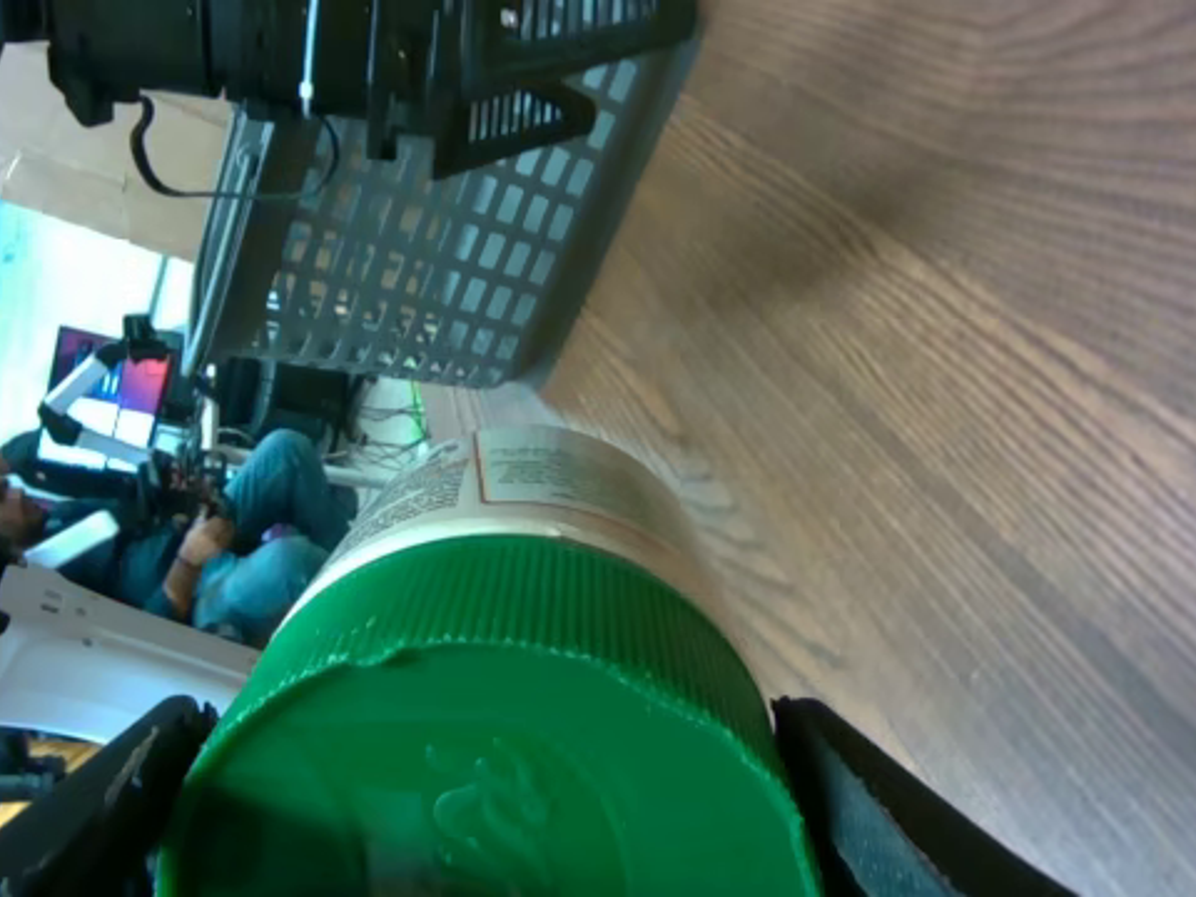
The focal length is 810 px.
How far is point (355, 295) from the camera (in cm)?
60.8
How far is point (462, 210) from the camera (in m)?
0.596
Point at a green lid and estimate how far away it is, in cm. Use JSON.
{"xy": [489, 736], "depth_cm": 7.6}
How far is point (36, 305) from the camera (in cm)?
442.1
